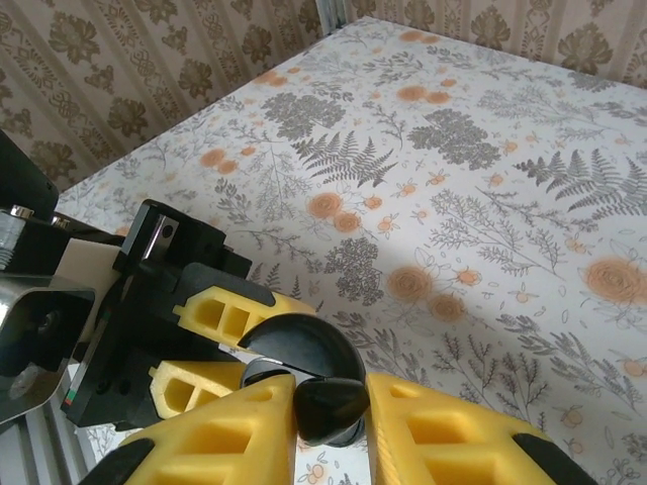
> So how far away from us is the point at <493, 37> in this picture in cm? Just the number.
59.6
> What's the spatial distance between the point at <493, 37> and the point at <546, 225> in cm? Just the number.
36.8
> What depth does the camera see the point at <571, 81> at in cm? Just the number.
51.3
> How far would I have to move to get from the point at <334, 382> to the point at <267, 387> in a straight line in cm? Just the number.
1.4
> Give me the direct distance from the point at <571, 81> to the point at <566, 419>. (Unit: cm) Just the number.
43.9
